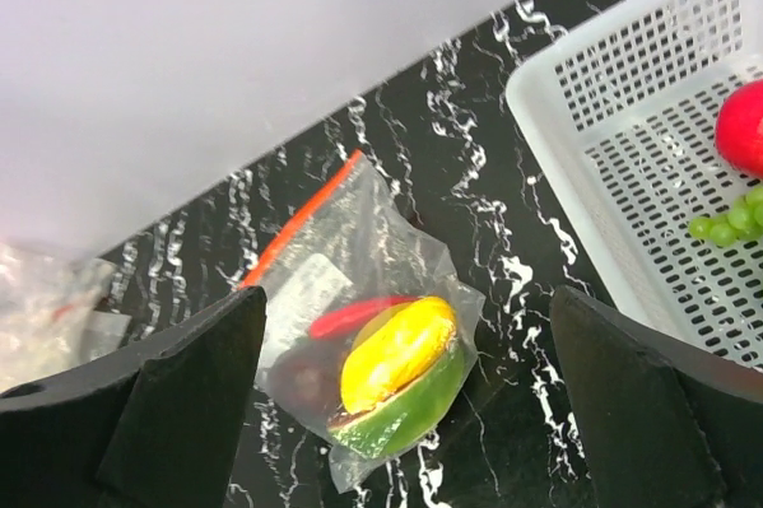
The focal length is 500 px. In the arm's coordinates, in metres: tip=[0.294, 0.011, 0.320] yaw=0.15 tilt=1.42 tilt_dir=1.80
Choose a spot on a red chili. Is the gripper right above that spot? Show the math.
Red chili: pixel (347, 318)
Spot straight below the gripper: (596, 435)
Gap right in the picture ≈ -0.213 m
Gap up in the picture ≈ 0.121 m
Picture right, in the arm's axes = (cos(yaw), sin(yaw)) = (cos(0.15), sin(0.15)) = (0.989, 0.149)
Picture up, in the arm's axes = (-sin(yaw), cos(yaw)) = (-0.149, 0.989)
Move = gap right · picture right + gap up · picture up = -0.213 · (0.989, 0.149) + 0.121 · (-0.149, 0.989) = (-0.229, 0.088) m
Target = tip + move = (0.294, 0.011) + (-0.229, 0.088) = (0.065, 0.099) m
Distance to move = √((-0.229)² + 0.088²) = 0.245 m
Lined up (within 0.02 m)? 0.245 ≥ 0.02, so no
